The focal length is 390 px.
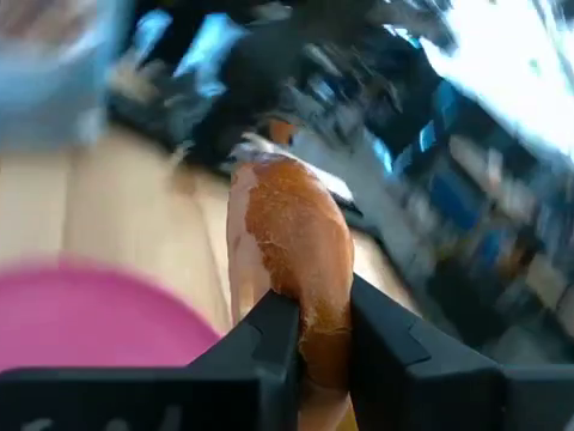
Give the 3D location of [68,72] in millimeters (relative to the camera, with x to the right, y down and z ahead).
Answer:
(-170, -111, 299)

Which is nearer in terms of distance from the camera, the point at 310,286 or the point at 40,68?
the point at 310,286

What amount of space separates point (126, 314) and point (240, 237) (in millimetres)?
167

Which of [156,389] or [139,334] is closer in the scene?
[156,389]

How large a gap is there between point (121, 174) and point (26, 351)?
19.6cm

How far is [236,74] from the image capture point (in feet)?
1.443

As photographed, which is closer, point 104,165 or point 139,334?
point 139,334

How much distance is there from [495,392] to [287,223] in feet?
0.197

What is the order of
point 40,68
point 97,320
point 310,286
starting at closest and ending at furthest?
point 310,286, point 97,320, point 40,68

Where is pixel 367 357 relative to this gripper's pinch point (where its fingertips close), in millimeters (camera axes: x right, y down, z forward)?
(6, 9, -32)

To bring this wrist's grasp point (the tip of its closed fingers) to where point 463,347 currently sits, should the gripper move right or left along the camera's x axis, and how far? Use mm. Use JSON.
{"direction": "right", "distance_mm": 19}

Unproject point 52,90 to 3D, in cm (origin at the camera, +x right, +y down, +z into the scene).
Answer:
(-17.9, -9.5, 29.2)

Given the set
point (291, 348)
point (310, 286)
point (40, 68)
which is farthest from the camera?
point (40, 68)

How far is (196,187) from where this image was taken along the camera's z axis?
1.411 feet

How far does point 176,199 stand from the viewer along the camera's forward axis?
1.276 feet

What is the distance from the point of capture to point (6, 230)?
239 mm

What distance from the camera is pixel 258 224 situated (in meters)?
0.099

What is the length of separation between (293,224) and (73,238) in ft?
0.767

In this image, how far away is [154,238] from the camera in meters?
0.328

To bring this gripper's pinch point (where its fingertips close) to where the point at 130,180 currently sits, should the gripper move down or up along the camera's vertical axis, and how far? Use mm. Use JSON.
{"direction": "up", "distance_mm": 52}

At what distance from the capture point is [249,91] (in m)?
0.446

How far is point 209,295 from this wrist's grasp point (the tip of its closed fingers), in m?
0.239

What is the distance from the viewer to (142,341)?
0.240 metres

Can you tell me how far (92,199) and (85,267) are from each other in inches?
3.89

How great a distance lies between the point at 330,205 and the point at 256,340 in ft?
0.133

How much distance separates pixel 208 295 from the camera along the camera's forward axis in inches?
12.96

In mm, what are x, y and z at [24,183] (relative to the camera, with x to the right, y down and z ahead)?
(-186, -22, 272)
